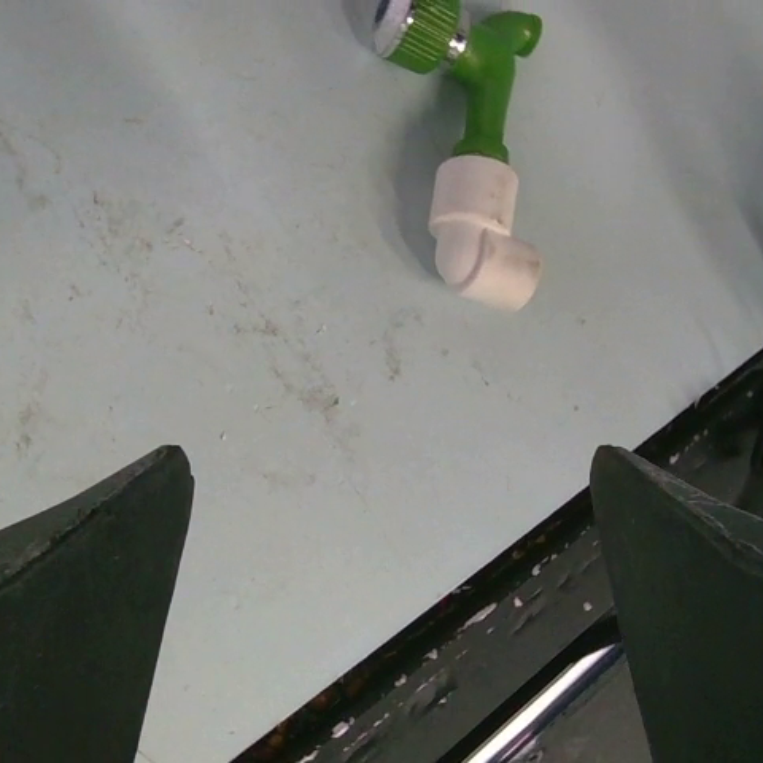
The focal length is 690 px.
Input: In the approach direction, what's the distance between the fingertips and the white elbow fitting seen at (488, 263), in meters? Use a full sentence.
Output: Only counting the approach direction, the white elbow fitting seen at (488, 263) is forward of the fingertip plane by 0.144 meters.
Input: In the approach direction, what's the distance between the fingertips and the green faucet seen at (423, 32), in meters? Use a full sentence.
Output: Only counting the approach direction, the green faucet seen at (423, 32) is forward of the fingertip plane by 0.226 meters.
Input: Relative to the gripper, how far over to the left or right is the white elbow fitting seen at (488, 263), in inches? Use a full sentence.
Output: Seen from the wrist camera, the white elbow fitting seen at (488, 263) is offset from the fingertips by 1.7 inches right.
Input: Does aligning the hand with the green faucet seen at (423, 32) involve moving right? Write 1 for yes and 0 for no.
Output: 1
